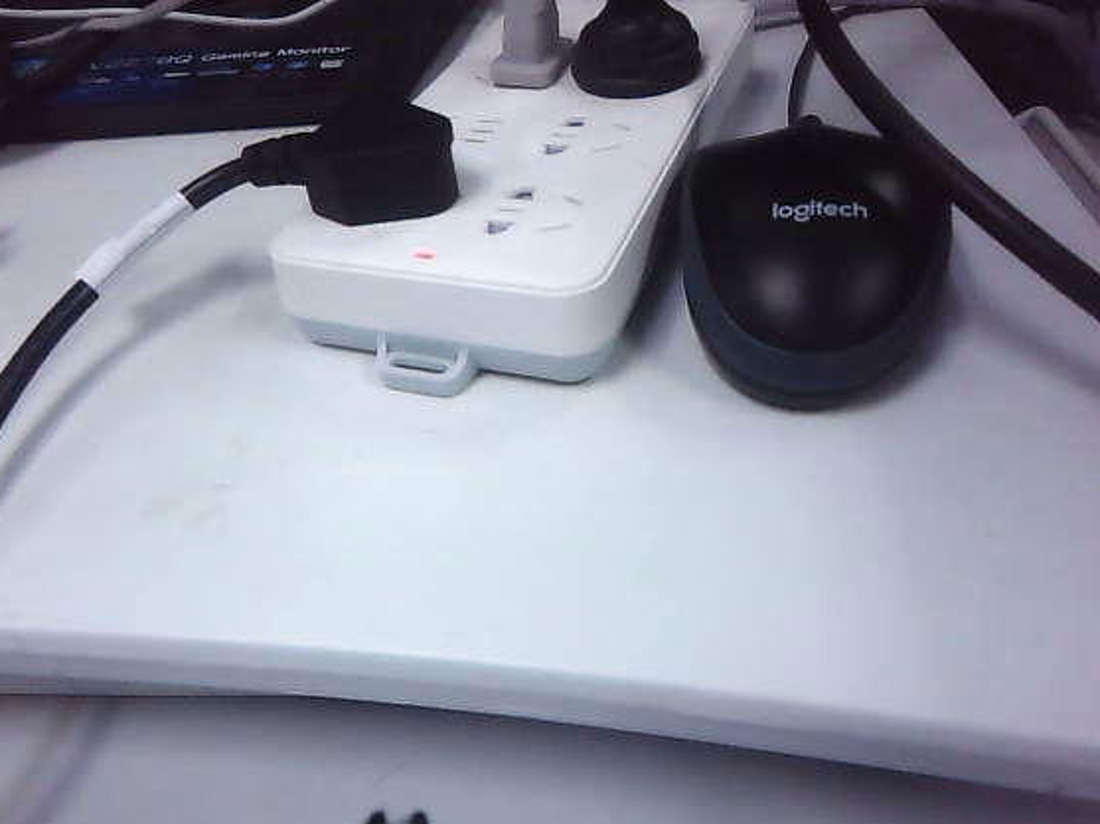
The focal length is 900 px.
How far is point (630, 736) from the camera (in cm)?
17.9
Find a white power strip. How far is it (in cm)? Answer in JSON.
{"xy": [508, 220], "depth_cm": 21.9}
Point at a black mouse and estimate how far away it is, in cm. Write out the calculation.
Pixel: (814, 246)
Edge pixels: (684, 265), (946, 265)
Apparent span = 946 - 684 = 262 px
Actual span ~ 5.6 cm
Distance from the camera = focal length * actual span / apparent span = 900 * 5.6 / 262 = 19.2 cm
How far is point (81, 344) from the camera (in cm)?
24.8
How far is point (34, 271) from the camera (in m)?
0.279
